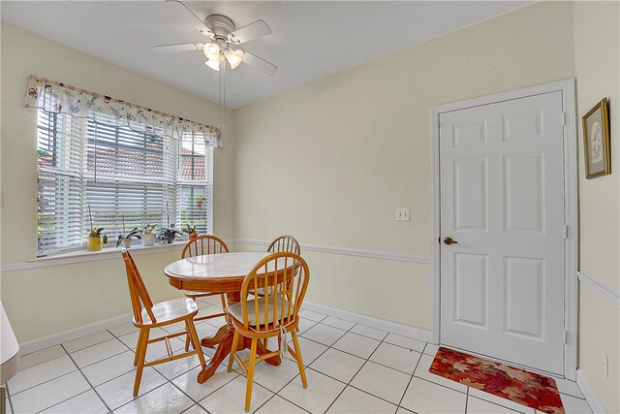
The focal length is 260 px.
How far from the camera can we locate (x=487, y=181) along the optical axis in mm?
2111

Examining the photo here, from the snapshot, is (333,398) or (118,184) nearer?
(333,398)

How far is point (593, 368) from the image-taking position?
160 centimetres

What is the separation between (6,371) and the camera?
0.61 metres

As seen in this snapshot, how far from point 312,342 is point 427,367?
95cm

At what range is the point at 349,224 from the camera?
281 cm

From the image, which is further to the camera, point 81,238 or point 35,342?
point 81,238

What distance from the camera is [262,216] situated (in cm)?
358

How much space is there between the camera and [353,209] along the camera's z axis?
2781 mm

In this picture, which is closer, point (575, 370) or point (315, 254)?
point (575, 370)

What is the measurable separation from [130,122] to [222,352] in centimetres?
251

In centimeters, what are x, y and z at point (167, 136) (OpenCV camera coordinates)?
(-172, -85, 317)

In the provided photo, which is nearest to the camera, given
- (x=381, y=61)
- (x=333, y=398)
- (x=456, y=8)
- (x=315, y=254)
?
(x=333, y=398)

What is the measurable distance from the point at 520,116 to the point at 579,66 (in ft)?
1.32

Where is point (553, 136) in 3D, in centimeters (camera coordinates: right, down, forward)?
(174, -50, 188)

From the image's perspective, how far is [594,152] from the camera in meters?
1.57

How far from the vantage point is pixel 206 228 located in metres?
3.66

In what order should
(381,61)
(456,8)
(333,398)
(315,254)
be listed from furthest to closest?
(315,254) → (381,61) → (456,8) → (333,398)

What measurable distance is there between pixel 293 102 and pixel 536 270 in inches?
114

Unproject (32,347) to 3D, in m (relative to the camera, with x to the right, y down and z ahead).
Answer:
(-2.29, 1.16, 2.17)

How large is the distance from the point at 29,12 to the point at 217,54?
146cm

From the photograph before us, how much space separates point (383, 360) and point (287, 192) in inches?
81.3

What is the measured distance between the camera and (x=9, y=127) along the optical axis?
82.9 inches
